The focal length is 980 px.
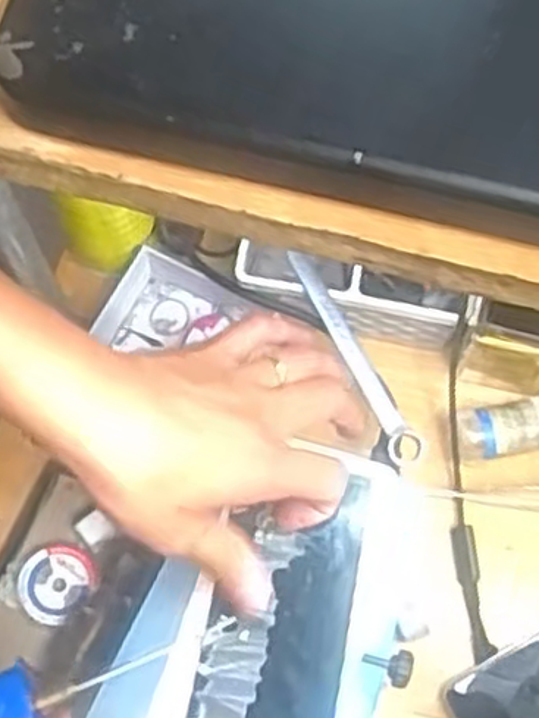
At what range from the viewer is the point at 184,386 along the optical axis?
0.443m

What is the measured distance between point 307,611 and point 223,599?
0.041 m

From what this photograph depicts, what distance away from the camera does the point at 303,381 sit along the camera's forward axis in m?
0.481

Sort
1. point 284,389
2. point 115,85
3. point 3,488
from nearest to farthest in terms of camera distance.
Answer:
point 115,85
point 284,389
point 3,488

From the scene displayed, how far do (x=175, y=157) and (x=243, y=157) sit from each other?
0.020 meters

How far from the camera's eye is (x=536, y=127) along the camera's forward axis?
0.807 ft

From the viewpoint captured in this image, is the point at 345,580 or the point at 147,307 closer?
the point at 345,580

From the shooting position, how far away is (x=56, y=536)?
24.30 inches

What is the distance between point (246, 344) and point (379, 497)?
106 mm

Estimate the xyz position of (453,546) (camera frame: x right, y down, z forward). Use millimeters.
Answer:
(116, 119, 616)

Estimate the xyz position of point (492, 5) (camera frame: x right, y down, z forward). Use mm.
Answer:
(60, -95, 259)

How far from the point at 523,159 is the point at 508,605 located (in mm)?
442

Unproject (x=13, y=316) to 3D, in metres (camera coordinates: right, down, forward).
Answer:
(-0.102, -0.017, 0.397)

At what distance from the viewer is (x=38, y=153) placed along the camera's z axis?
0.888ft

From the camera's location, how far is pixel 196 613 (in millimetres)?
481

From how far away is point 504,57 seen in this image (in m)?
0.254

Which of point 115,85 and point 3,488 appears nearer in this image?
point 115,85

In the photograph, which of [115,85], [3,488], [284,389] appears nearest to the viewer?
[115,85]

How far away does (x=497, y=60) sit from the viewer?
0.254m

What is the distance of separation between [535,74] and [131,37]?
0.106 metres

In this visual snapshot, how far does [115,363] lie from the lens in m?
0.434

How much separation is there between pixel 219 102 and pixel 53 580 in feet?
1.393
